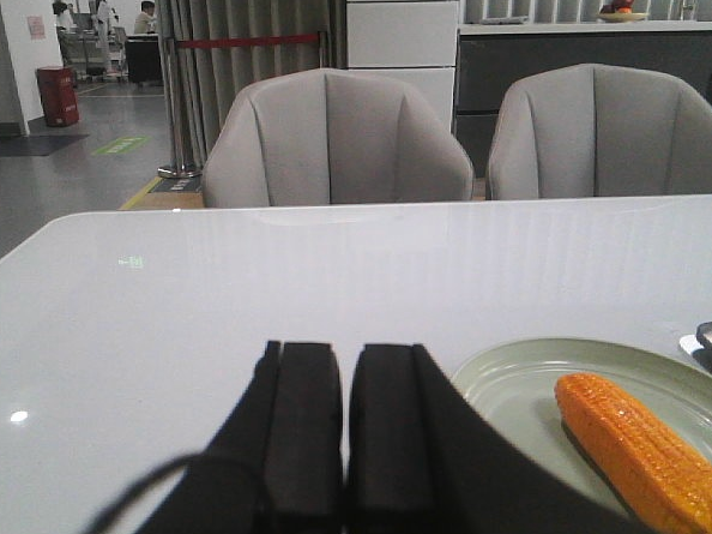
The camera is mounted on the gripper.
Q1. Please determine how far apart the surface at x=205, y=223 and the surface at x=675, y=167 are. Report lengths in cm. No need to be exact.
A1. The direct distance between the surface at x=205, y=223 and the surface at x=675, y=167 works out to 88 cm.

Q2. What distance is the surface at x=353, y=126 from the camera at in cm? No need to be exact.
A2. Measured from the camera, the surface at x=353, y=126 is 114 cm away.

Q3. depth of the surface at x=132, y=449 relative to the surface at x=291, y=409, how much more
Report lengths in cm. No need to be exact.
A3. Seen from the camera, the surface at x=132, y=449 lies further off than the surface at x=291, y=409 by about 31 cm.

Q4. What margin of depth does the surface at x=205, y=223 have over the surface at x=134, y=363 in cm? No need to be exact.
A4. The extra depth of the surface at x=205, y=223 over the surface at x=134, y=363 is 33 cm.

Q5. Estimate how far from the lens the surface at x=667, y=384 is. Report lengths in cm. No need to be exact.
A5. The camera sees the surface at x=667, y=384 at a depth of 42 cm.

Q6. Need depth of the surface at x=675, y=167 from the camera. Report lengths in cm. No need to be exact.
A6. The surface at x=675, y=167 lies at roughly 113 cm from the camera.

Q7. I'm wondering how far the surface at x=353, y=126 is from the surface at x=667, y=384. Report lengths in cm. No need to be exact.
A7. A string stretched from the surface at x=667, y=384 to the surface at x=353, y=126 would measure 83 cm.

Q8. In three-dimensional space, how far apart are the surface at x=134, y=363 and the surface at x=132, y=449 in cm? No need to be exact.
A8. The vector from the surface at x=134, y=363 to the surface at x=132, y=449 has a length of 11 cm.

